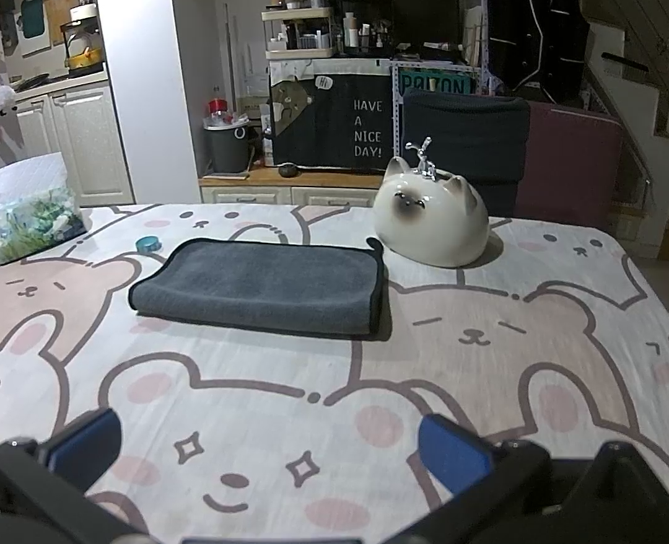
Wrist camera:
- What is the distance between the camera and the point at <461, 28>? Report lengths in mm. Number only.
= 2181
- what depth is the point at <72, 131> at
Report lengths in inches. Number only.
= 90.9
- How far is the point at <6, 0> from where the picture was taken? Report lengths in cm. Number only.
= 223.0
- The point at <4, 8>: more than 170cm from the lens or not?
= yep
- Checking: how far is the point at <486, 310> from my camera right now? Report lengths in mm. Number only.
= 537
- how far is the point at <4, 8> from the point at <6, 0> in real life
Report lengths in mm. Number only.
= 59
